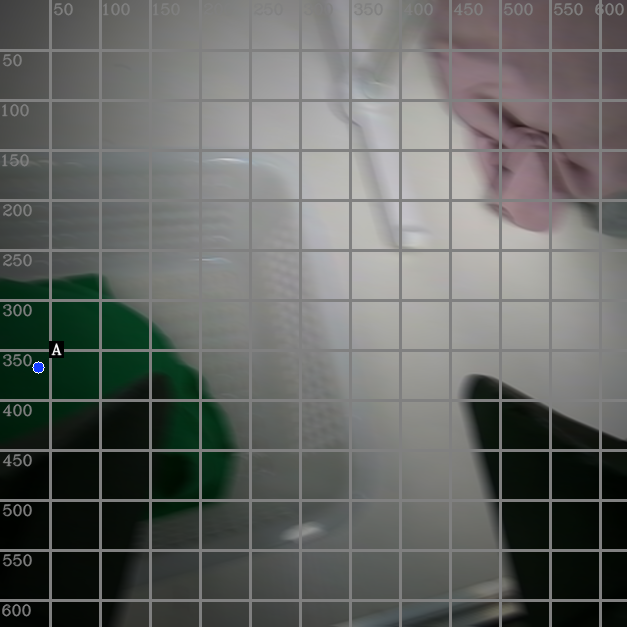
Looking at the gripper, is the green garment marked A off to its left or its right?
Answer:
I'm going with left.
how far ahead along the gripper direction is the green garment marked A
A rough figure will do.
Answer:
8cm more.
